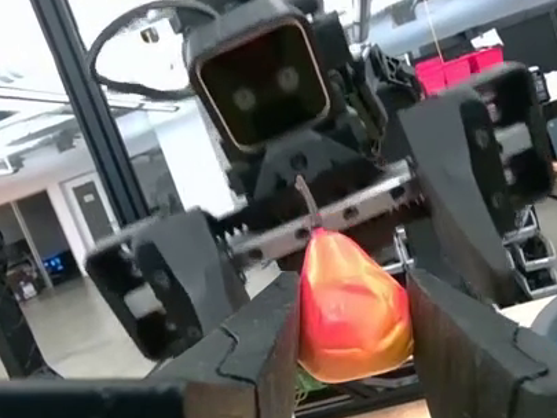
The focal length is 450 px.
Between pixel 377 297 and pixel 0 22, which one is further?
pixel 0 22

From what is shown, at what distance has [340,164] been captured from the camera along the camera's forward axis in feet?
0.574

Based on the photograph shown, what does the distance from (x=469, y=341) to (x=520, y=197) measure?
126mm

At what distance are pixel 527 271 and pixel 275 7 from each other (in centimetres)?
224.7

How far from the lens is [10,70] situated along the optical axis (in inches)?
164.08

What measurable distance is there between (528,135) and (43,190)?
534.5cm

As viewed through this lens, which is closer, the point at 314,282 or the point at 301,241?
the point at 314,282

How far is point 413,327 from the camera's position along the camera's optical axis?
0.096m

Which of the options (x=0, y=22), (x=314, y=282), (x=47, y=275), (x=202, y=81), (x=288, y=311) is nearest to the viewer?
(x=288, y=311)

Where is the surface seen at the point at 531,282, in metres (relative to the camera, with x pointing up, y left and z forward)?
(-0.351, -1.207, 2.045)

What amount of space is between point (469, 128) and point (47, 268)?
17.920 ft

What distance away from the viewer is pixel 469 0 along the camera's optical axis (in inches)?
165.96

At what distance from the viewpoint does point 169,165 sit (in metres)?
5.000

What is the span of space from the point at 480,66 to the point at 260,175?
211.0 cm

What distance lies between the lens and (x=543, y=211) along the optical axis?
11.501 feet

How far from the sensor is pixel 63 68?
567 mm

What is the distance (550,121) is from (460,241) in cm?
213.2

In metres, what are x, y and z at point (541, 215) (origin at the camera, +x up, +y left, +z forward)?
(-0.049, -2.097, 3.422)

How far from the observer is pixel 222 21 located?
0.167 m

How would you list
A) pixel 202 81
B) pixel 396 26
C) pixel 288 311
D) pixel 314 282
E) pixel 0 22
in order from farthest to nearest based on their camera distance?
pixel 396 26 > pixel 0 22 > pixel 202 81 > pixel 314 282 > pixel 288 311

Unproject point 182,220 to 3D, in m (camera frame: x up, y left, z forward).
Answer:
(-0.004, 0.034, 0.161)

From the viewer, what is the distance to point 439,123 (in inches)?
5.80

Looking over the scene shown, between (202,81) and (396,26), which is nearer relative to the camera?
(202,81)
